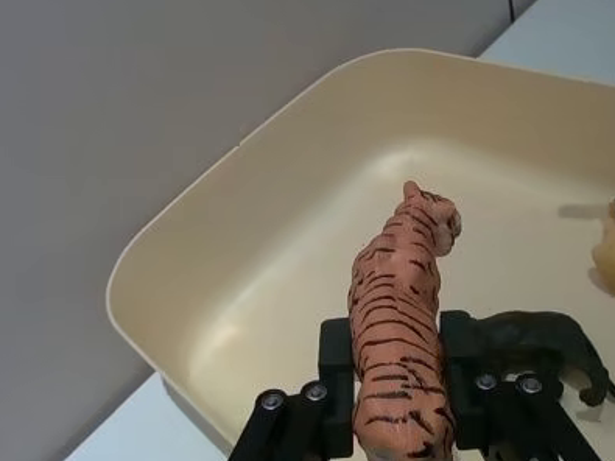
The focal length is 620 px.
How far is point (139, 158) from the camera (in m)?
0.307
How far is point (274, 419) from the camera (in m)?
0.141
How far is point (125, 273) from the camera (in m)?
0.294
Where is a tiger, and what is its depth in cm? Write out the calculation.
Pixel: (400, 315)
Endpoints: (350, 321), (437, 324)
Size in pixels = √((437 − 350)² + (324 − 321)²) = 87 px
Physical size ≈ 2.3 cm
Distance from the camera = focal length × physical size ÷ size in pixels = 620 × 2.3 ÷ 87 = 16.4 cm
